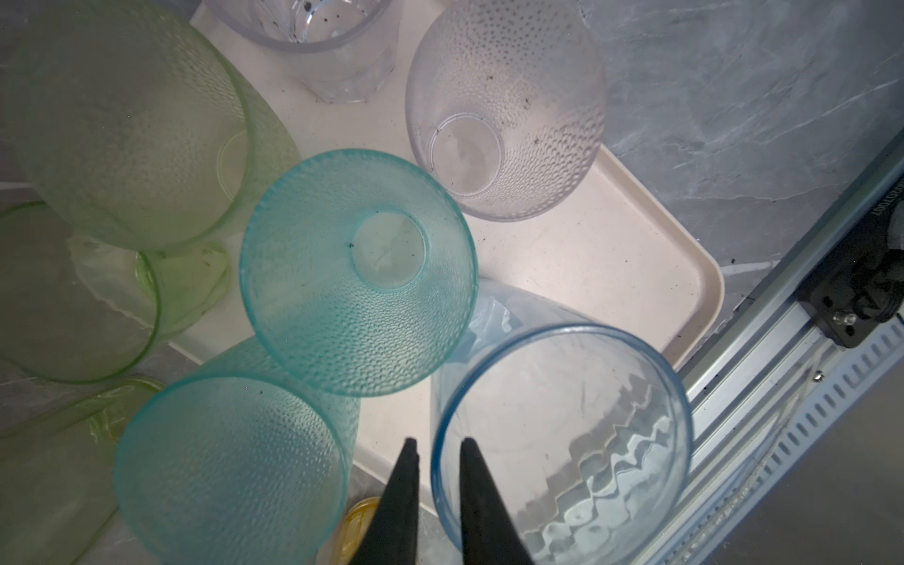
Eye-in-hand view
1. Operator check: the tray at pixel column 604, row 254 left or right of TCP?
Right.
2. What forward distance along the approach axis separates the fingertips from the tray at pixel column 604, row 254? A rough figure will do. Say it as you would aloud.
One hundred fifty-four millimetres.
